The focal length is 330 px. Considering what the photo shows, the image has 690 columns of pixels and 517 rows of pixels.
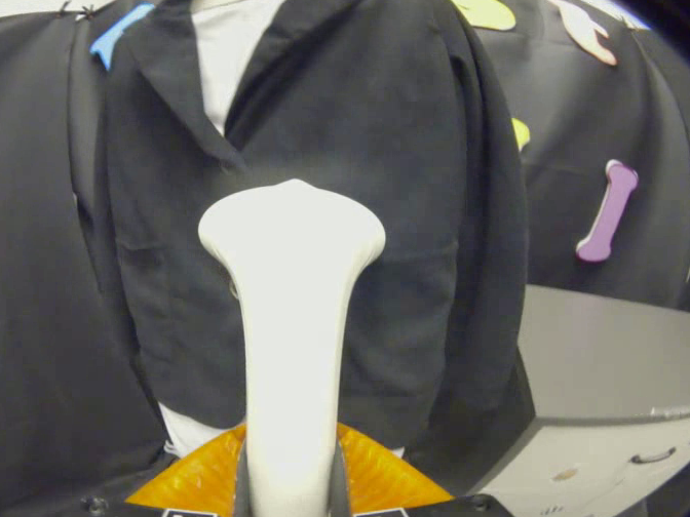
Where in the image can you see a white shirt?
(230, 48)

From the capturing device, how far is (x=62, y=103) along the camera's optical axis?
56.6 cm

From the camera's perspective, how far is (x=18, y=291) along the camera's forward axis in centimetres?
53.3

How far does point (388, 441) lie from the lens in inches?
11.30

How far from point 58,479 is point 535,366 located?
4.856 ft

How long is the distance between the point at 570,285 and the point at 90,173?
1.323m

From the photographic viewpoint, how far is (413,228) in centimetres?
25.5

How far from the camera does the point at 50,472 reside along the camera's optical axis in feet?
1.763

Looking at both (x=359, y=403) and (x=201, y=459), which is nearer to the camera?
(x=201, y=459)

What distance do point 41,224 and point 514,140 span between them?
3.295 feet

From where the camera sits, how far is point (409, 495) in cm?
7.3

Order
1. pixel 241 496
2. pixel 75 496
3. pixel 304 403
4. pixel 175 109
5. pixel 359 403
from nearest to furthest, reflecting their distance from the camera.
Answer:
pixel 241 496
pixel 304 403
pixel 175 109
pixel 359 403
pixel 75 496

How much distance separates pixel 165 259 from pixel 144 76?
227mm

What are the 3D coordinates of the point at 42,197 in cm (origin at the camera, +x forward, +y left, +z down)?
(58.6, 78.1, -22.6)

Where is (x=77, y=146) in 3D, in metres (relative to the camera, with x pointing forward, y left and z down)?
(0.645, 0.718, -0.400)

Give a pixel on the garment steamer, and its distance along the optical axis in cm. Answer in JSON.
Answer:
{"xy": [291, 330], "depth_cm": 12.4}

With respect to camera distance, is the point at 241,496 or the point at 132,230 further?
the point at 132,230

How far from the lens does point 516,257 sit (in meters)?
0.265

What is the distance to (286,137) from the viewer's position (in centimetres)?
24.9
